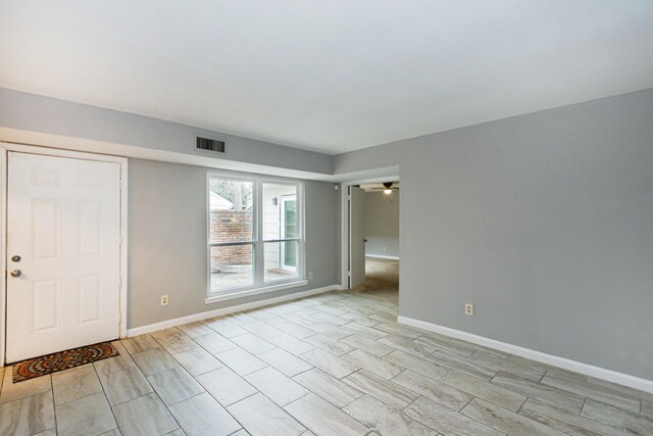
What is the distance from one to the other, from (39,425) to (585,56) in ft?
15.4

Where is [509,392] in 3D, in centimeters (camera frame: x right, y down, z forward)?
(157, 149, 260)

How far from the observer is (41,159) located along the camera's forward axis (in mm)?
3254

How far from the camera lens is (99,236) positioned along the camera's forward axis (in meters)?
3.62

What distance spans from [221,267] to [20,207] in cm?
240

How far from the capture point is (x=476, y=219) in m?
3.66

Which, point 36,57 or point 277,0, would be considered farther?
point 36,57

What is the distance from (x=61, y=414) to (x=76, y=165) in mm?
2527

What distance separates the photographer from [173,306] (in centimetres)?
418

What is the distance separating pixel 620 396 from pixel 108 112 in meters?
5.37

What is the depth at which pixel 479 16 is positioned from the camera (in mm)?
1727

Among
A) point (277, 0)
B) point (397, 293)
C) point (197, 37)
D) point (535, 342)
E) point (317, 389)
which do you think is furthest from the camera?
point (397, 293)

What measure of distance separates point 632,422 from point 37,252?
18.2 feet

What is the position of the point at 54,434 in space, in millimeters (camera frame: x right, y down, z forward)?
(-1873, 1490, 2094)

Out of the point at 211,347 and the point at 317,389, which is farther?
the point at 211,347

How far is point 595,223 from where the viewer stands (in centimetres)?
291

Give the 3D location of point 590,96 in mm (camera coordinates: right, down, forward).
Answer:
(2452, -1129, 2826)

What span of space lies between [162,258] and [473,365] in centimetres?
395

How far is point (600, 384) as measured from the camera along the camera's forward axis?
2744 millimetres

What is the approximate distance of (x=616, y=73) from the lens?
2.39 meters

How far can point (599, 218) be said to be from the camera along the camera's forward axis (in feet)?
9.47

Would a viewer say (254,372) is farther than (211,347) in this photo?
No

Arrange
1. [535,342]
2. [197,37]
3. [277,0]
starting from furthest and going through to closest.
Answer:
[535,342]
[197,37]
[277,0]
